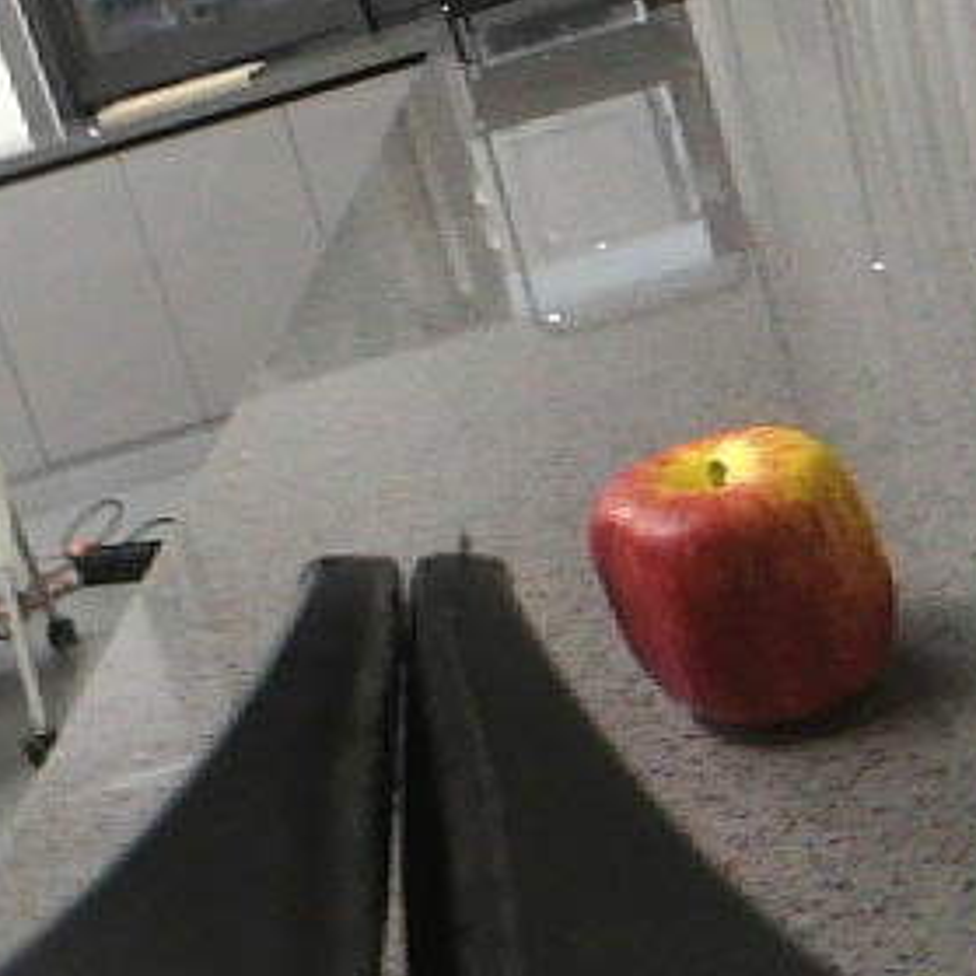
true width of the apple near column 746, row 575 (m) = 0.066
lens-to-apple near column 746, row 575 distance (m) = 0.405
